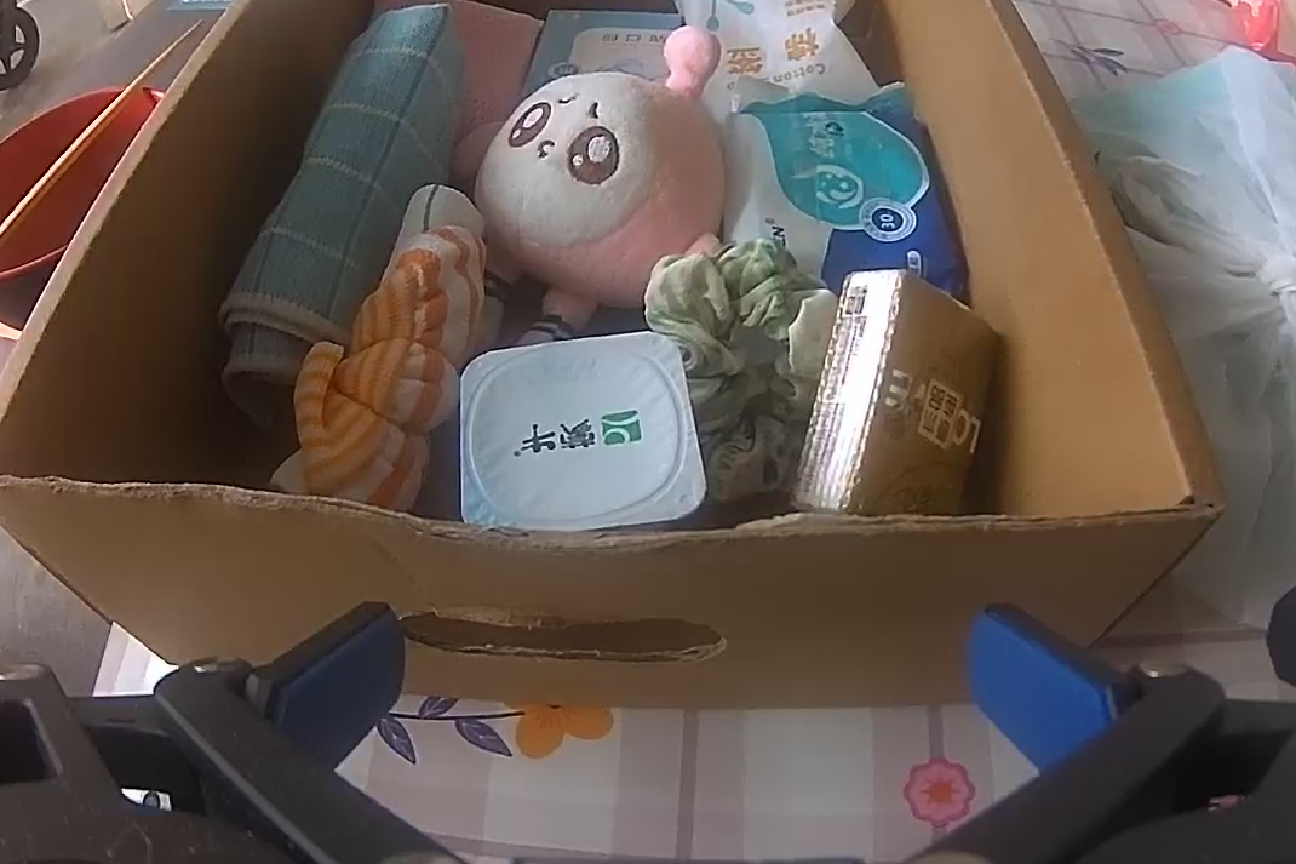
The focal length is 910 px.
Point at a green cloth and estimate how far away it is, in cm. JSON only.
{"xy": [728, 304], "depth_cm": 27.5}
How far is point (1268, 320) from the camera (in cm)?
25.5
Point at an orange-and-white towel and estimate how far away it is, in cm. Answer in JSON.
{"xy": [372, 398], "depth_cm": 25.9}
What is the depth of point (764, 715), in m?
0.26
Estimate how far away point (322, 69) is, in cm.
35.4
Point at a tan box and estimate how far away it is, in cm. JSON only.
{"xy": [116, 457], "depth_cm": 22.2}
